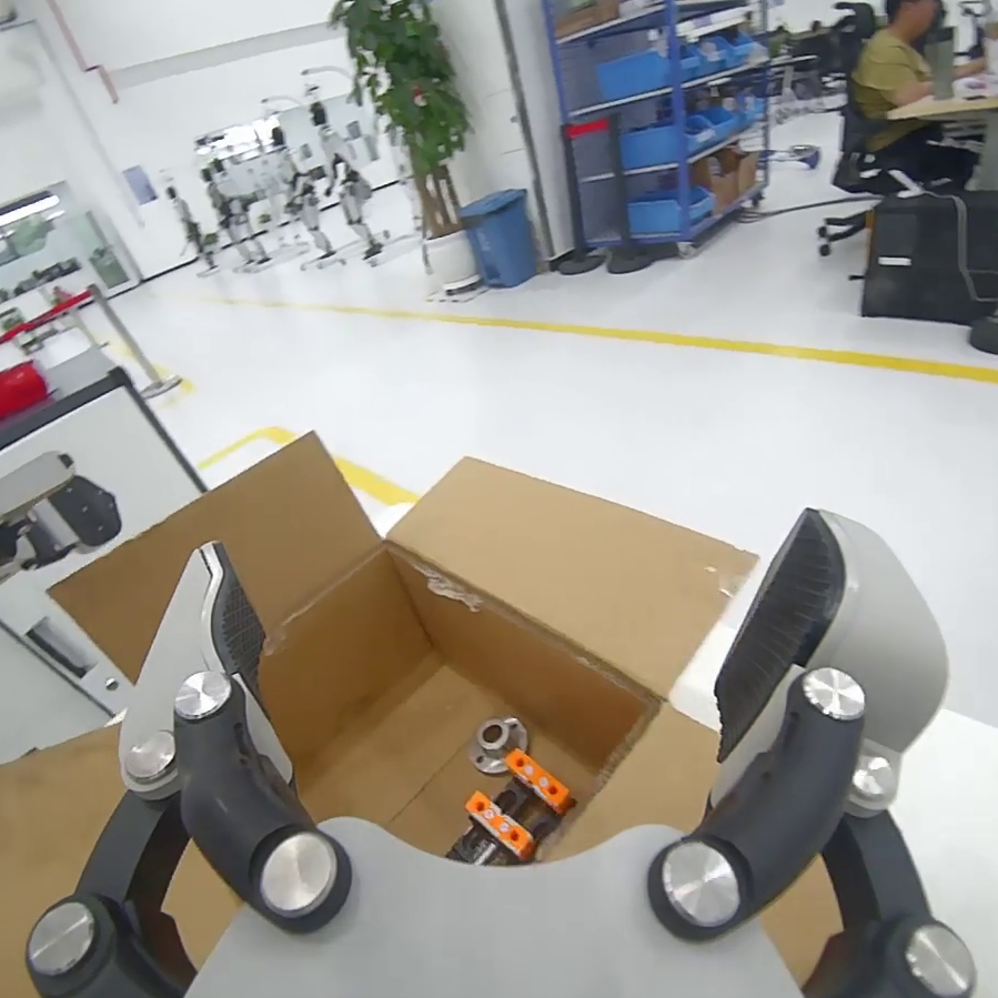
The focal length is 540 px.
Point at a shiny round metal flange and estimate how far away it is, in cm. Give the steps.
Position in the image: (495, 741)
Endpoints: (477, 766), (519, 719)
Size in pixels = sqrt((519 - 477)^2 + (766 - 719)^2) = 63 px
Physical size ≈ 5.2 cm
Depth = focal length * physical size / size in pixels = 540 * 5.2 / 63 = 44.6 cm
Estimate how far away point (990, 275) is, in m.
1.896
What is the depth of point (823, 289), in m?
2.547
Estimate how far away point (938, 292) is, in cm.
203.4
